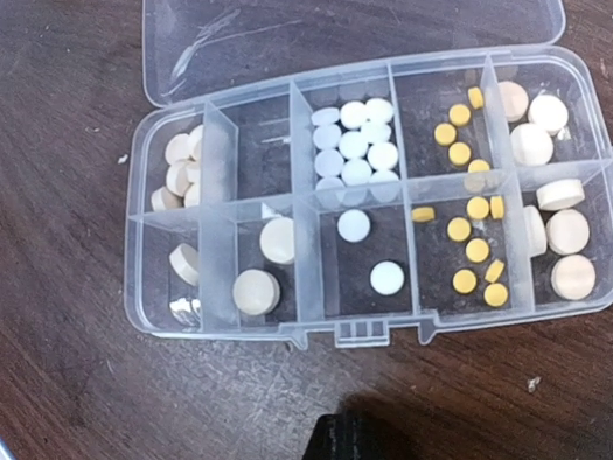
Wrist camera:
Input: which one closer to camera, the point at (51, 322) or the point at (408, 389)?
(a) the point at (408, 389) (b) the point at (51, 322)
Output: a
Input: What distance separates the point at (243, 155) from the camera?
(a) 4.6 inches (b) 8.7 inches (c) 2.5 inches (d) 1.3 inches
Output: a
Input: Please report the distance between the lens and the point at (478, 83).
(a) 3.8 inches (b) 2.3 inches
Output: a
